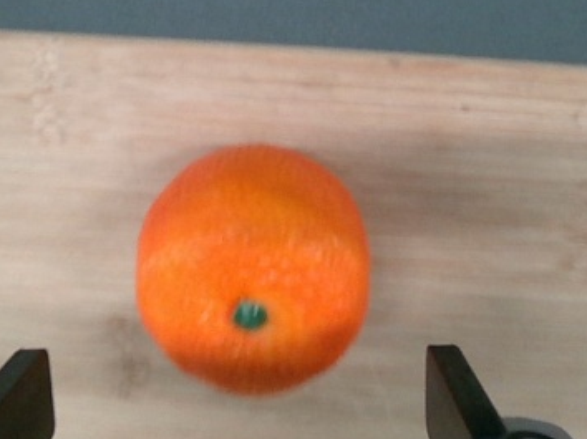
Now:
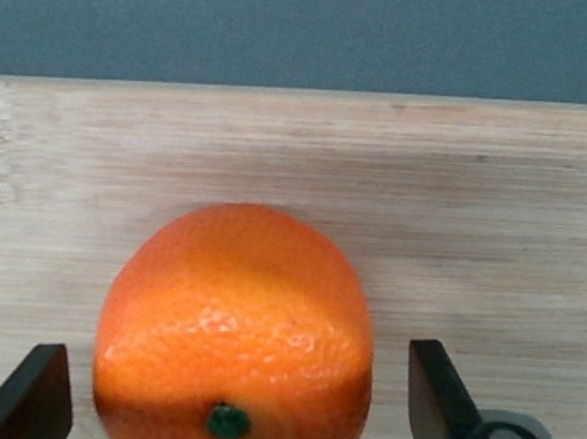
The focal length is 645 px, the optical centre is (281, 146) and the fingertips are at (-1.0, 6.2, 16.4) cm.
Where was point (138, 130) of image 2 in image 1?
[169, 80]
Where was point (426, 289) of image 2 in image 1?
[416, 222]
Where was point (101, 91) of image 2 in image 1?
[137, 46]
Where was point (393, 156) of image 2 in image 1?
[390, 105]
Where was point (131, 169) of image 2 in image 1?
[162, 114]
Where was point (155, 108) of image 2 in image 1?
[184, 61]
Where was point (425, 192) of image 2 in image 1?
[417, 138]
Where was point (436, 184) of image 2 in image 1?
[427, 131]
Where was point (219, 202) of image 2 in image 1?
[239, 144]
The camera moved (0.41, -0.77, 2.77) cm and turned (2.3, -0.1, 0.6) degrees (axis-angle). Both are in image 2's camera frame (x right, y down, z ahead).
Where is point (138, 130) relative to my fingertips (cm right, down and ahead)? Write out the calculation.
In image 1: (169, 80)
Lens distortion: small
Corrected for the turn = (169, 80) rotated by (-2.3, 0.1, -0.6) degrees = (170, 107)
Shift in x = 170 - 138 = 32 px
Pixels from centre = 170 - 281 = -111 px
Depth = (focal length * move right - pixels from centre * move ahead) / shift = (645 * 0.41 - (-111) * 2.77) / 32 = (264.45 - (-307.47)) / 32 = 571.92 / 32 = 17.9 cm
Right of the camera = (x - centre x) * depth / focal length = (138 - 281) * 17.9 / 645 = -4.0 cm
Down from the camera = (y - centre y) * depth / focal length = (130 - 146) * 17.9 / 645 = -0.4 cm
Offset = (right, down, depth) - fingertips = (-4.0, -0.4, 17.9) - (-1.0, 6.2, 16.4) = (-3.0, -6.6, 1.5) cm
Would closing now pinch that exact spot? no
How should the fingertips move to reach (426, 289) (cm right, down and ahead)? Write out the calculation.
In image 1: (416, 222)
Lens distortion: small
Corrected for the turn = (416, 222) rotated by (-2.3, 0.1, -0.6) degrees = (419, 247)
Shift in y = 247 - 289 = -42 px
Pixels from centre = 247 - 146 = 101 px
Depth = (focal length * move down - pixels from centre * move ahead) / shift = (645 * (-0.77) - 101 * 2.77) / (-42) = (-496.65 - 279.77) / (-42) = -776.42 / (-42) = 18.5 cm
Right of the camera = (x - centre x) * depth / focal length = (426 - 281) * 18.5 / 645 = 4.2 cm
Down from the camera = (y - centre y) * depth / focal length = (289 - 146) * 18.5 / 645 = 4.1 cm
Offset = (right, down, depth) - fingertips = (4.2, 4.1, 18.5) - (-1.0, 6.2, 16.4) = (5.2, -2.1, 2.1) cm
Would closing now pinch that exact spot? no
